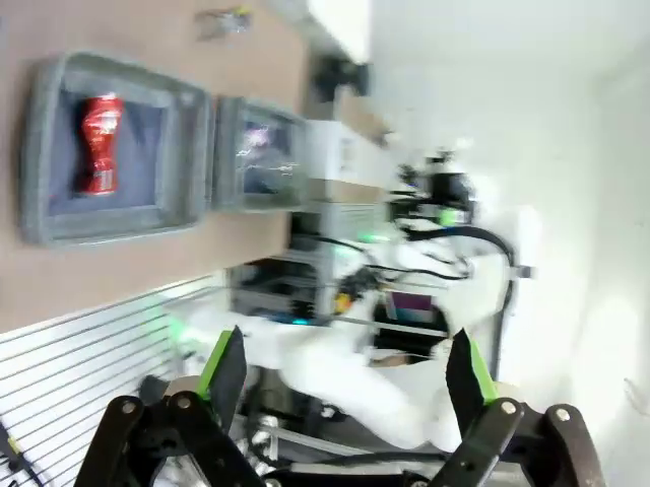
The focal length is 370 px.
The point at (91, 225) or the point at (58, 162): which one is farther away from the camera? the point at (91, 225)
The point at (526, 144) or the point at (156, 100): which one is farther away from the camera? the point at (526, 144)
The point at (583, 200) or the point at (298, 199): which one is farther away from the camera? the point at (583, 200)
For the log: distance between the point at (91, 225) and the point at (156, 100)? Give it in inches. 8.4 in
Can you measure the point at (583, 200) to the point at (526, 144)? Give it in inches. 28.6 in
What's the distance from my viewpoint to the point at (604, 33)? Give it in inches. 70.5 in
Let me check the distance from the point at (58, 162) to the point at (298, 199). Give it in inches. 23.0 in
